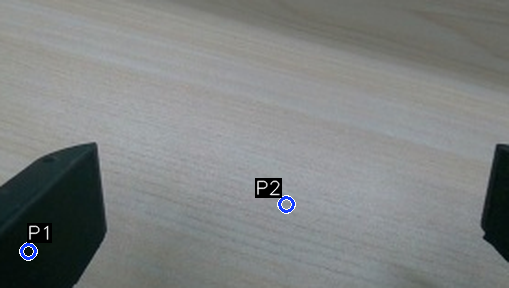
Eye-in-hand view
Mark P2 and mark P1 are eleven centimetres apart.
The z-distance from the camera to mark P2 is sixteen centimetres.
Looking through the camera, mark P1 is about six centimetres away.
